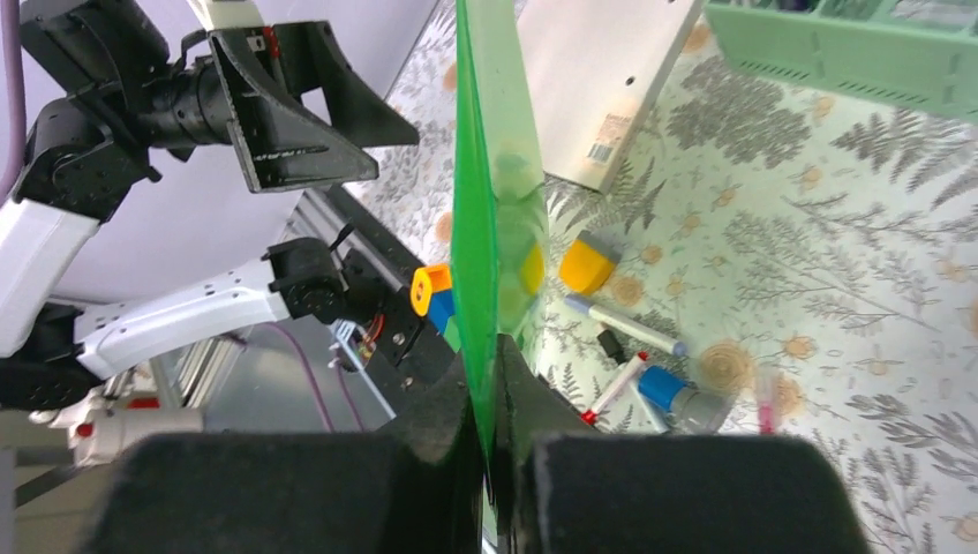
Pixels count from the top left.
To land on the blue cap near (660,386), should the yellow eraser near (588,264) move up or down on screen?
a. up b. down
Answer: b. down
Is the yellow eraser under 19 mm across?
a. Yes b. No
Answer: b. No
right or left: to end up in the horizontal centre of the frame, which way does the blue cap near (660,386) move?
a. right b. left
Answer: b. left
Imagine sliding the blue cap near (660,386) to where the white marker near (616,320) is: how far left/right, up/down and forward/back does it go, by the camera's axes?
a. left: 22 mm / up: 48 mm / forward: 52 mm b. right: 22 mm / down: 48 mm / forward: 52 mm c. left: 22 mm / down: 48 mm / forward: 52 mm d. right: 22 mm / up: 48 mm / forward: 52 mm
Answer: a. left: 22 mm / up: 48 mm / forward: 52 mm
